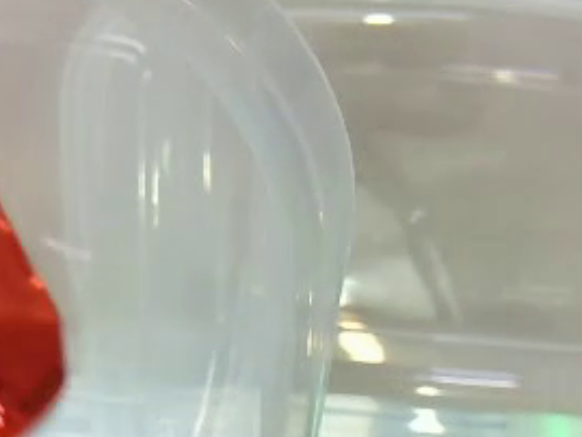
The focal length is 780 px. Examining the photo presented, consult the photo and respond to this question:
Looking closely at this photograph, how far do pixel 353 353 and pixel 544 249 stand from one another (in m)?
0.095

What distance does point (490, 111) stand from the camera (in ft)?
0.974

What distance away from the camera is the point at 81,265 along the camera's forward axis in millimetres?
333

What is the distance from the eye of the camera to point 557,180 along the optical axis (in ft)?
1.003

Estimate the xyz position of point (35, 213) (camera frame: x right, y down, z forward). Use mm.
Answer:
(-108, -4, 324)

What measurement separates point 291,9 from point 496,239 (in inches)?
4.85

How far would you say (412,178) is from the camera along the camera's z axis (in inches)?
12.19

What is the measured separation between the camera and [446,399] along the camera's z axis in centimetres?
35.0

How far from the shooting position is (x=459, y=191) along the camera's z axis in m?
0.311

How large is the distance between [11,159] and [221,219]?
0.092m

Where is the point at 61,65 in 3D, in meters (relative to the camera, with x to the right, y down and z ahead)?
(-0.089, -0.062, 0.299)

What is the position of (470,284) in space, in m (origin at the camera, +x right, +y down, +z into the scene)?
(0.076, 0.026, 0.326)

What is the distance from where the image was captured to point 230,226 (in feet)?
1.043

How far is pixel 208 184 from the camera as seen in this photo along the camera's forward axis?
1.026 ft

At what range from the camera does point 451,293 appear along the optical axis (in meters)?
0.329
